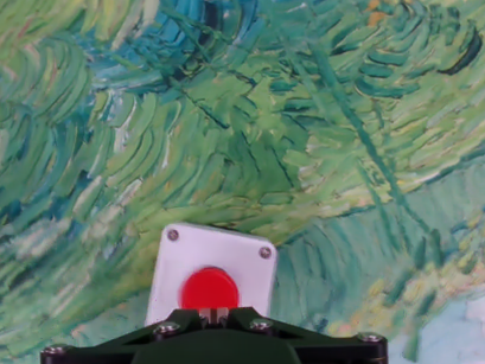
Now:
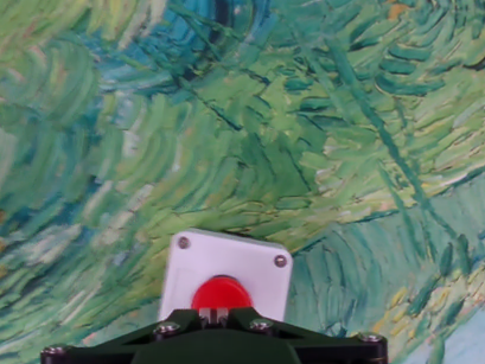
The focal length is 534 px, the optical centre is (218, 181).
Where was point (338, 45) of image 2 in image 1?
[321, 49]
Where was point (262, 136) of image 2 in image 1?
[248, 135]
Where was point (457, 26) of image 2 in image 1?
[431, 33]
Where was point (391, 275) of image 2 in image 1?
[369, 268]
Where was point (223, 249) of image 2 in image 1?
[212, 239]
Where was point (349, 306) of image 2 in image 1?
[328, 297]
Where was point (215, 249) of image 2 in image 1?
[203, 241]
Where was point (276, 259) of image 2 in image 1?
[262, 250]
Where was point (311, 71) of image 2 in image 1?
[295, 73]
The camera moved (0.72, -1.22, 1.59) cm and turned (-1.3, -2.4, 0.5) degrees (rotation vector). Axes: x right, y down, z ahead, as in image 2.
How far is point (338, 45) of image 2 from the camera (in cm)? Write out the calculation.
Same point in image 1: (321, 49)
Lens distortion: small
With the camera's turn undone = (321, 49) rotated by (1.3, 2.4, -0.5) degrees = (344, 34)
Parallax in y = 34 - 45 = -11 px
Pixels from centre = 34 - 181 = -147 px
Depth = (focal length · move down - pixels from centre · move ahead) / parallax = (534 · (-1.22) - (-147) · 1.59) / (-11) = (-651.48 - (-233.73)) / (-11) = -417.75 / (-11) = 38.0 cm
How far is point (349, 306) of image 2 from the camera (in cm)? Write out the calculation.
Same point in image 1: (328, 297)
Lens distortion: small
With the camera's turn undone = (328, 297) rotated by (1.3, 2.4, -0.5) degrees = (352, 284)
Parallax in y = 284 - 306 = -22 px
Pixels from centre = 284 - 181 = 103 px
Depth = (focal length · move down - pixels from centre · move ahead) / parallax = (534 · (-1.22) - 103 · 1.59) / (-22) = (-651.48 - 163.77) / (-22) = -815.25 / (-22) = 37.1 cm
